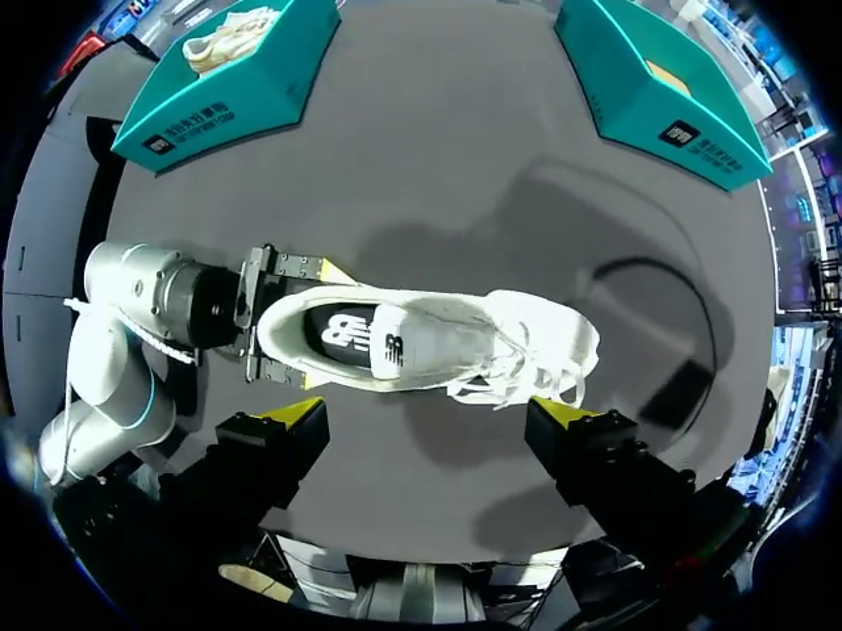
If a scanner swept across the photo starting from its left edge, which would it reach first, the dark insole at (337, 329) or the shoe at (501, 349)?
[A] the dark insole
[B] the shoe
-> A
If I'm looking into the lens and want the shoe moved next to the dark insole, do I move it to my left or right?
[A] left
[B] right
-> B
